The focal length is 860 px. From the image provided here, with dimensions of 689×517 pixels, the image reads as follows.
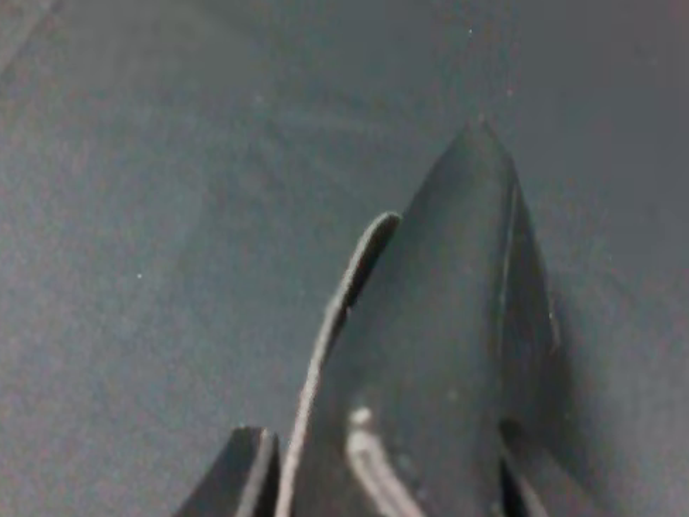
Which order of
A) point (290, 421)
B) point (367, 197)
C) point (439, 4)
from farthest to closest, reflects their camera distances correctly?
point (439, 4) > point (367, 197) > point (290, 421)

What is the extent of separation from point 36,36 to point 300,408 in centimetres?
14.2

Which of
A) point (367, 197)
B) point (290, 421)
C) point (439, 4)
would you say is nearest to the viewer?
point (290, 421)

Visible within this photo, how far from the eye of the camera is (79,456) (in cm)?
22.1

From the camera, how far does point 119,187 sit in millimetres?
251

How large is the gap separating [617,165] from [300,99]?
0.10 meters

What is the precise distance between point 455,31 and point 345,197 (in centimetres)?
7.4

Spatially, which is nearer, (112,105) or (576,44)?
(112,105)

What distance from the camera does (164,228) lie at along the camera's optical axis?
0.25 meters

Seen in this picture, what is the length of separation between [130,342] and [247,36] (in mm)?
107

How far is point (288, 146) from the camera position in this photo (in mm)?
264

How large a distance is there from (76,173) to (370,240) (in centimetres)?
8.8

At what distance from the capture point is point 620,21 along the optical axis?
29.9cm

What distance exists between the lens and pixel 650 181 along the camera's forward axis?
276 millimetres

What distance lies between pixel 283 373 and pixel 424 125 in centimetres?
9.3

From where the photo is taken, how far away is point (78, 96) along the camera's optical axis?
0.26 m

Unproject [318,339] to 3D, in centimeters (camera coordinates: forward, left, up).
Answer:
(23.7, 0.7, -2.2)

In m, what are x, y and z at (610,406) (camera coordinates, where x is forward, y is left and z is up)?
(0.246, -0.075, -0.042)

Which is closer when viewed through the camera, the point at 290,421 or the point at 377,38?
the point at 290,421

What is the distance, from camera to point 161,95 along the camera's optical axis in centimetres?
26.4

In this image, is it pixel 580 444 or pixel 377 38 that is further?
pixel 377 38

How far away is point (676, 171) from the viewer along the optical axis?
0.914 feet

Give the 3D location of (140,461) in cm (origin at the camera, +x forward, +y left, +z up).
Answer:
(22.3, 5.2, -5.2)
